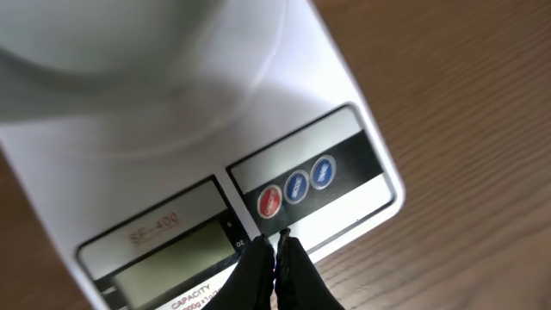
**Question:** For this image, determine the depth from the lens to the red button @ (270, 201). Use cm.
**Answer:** 13.2

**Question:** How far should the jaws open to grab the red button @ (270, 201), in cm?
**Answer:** 1.1

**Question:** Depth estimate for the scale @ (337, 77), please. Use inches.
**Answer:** 5.3

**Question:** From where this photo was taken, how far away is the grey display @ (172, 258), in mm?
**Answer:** 126

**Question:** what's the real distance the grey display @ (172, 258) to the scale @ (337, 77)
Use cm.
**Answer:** 11.4

